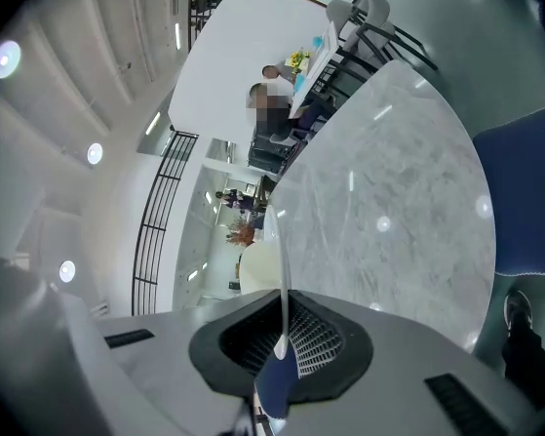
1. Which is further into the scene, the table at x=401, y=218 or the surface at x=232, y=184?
The surface at x=232, y=184.
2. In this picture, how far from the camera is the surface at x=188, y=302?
4.66 m.
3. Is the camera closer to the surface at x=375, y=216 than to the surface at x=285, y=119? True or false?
True.
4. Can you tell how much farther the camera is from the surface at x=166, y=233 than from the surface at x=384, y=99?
3.39 m.
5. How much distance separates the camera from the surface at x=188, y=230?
4.12 m.
